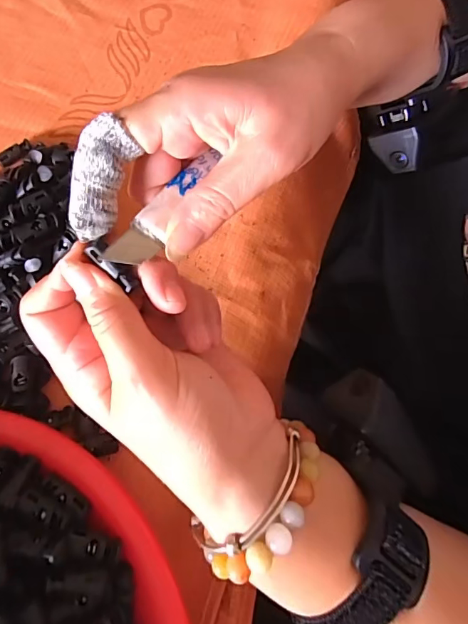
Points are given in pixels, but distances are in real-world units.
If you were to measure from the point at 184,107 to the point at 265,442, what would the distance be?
14.4cm

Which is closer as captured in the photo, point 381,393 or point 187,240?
point 187,240

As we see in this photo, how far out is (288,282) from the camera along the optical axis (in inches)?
12.02

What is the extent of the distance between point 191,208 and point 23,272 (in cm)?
14.1

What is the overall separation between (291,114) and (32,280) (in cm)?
17.8

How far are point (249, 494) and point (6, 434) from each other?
5.43 inches

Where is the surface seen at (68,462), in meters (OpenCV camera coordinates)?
(-0.090, 0.075, 0.242)

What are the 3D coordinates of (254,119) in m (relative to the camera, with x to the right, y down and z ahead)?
(0.008, -0.079, 0.161)

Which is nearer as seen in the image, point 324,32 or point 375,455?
point 324,32

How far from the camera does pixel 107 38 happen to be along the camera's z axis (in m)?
0.318

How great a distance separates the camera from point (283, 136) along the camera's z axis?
0.163 metres

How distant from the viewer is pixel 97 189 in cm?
16.5

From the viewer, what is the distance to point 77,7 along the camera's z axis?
32.0cm

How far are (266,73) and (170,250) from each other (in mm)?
83

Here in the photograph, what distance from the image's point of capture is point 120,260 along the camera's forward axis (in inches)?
6.81

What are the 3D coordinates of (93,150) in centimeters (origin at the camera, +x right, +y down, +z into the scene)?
(-5.7, -6.7, 15.8)

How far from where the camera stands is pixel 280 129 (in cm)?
16.2

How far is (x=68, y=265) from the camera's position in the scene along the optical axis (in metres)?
0.172

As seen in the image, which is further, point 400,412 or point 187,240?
point 400,412

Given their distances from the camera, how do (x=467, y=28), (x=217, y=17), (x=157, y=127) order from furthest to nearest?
(x=217, y=17)
(x=467, y=28)
(x=157, y=127)

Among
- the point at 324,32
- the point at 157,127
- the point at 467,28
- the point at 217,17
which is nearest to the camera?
the point at 157,127

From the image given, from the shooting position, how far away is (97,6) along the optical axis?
12.70 inches

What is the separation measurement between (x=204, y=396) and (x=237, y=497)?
42mm
